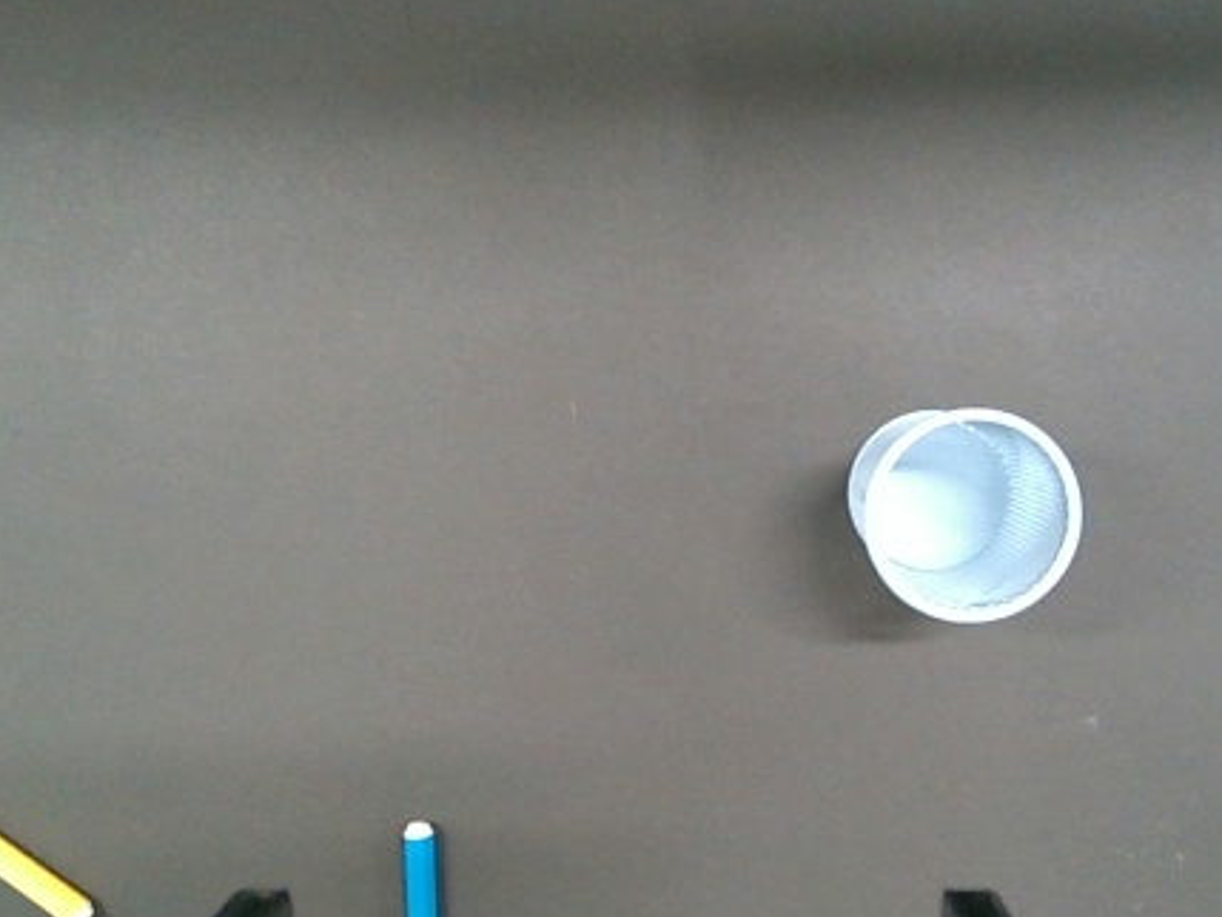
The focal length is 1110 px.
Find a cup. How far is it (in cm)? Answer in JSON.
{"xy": [967, 508], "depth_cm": 54.9}
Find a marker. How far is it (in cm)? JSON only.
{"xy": [417, 838], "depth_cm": 57.8}
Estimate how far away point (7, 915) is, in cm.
61.0
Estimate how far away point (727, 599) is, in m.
0.57
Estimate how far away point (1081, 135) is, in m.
0.53
